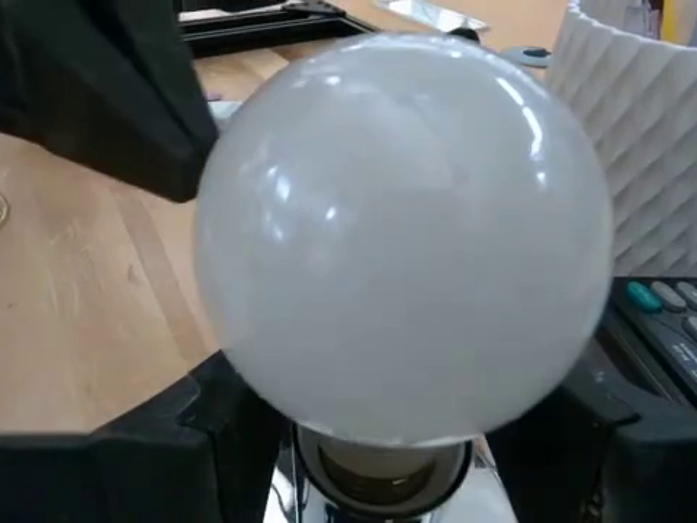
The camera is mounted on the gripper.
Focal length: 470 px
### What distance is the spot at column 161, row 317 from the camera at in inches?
That's 8.8 in.

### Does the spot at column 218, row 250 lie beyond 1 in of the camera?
yes

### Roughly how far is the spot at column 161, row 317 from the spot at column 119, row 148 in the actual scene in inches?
Roughly 6.3 in in a straight line.

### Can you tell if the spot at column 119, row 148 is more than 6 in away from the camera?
no

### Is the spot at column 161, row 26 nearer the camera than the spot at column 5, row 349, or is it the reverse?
The spot at column 161, row 26 is nearer the lens.

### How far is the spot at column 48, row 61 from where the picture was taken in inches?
Its depth is about 2.9 in.

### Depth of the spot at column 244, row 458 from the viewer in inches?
2.8 in, roughly.

